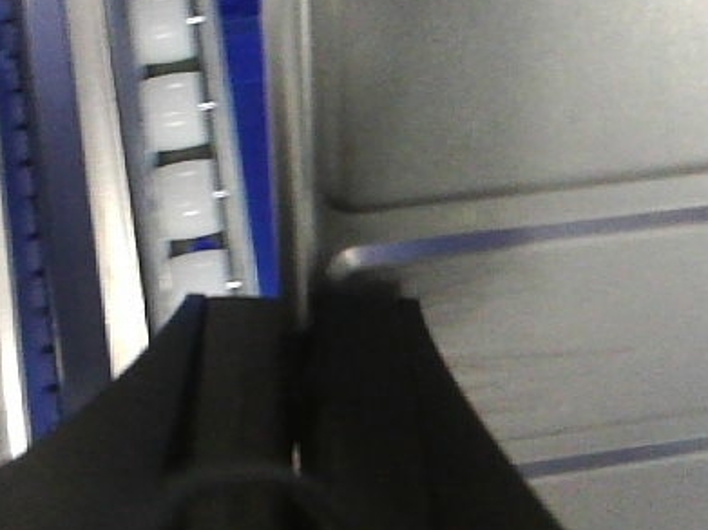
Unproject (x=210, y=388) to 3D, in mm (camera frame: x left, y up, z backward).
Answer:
(16, -13, -98)

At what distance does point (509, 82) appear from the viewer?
0.12 metres

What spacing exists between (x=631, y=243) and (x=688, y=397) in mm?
29

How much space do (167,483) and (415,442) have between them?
0.078 ft

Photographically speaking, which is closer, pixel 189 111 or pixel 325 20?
pixel 325 20

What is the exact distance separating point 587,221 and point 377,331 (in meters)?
0.04

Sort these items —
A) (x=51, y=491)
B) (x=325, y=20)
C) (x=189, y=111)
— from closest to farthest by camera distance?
(x=51, y=491) → (x=325, y=20) → (x=189, y=111)

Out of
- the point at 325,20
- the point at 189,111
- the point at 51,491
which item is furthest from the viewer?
the point at 189,111

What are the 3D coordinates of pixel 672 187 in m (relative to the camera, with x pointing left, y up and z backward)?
(-0.046, 0.011, -0.133)

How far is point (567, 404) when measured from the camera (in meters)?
0.14

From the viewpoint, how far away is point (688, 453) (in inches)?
6.01

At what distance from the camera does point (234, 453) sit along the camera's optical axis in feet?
0.30

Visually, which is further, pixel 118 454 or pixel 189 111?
pixel 189 111

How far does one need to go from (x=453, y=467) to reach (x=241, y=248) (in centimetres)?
25.2

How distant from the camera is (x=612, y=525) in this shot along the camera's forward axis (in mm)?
152

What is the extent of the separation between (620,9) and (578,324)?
47 millimetres

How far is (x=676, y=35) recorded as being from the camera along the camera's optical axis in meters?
0.13

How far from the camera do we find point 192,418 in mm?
94

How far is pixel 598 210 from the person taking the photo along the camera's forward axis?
13.2 cm

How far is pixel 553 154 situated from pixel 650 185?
16mm

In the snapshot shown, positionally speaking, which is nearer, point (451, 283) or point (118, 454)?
point (118, 454)

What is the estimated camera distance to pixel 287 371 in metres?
0.10

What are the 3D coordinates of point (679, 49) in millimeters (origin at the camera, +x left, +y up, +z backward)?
(-45, 30, -126)
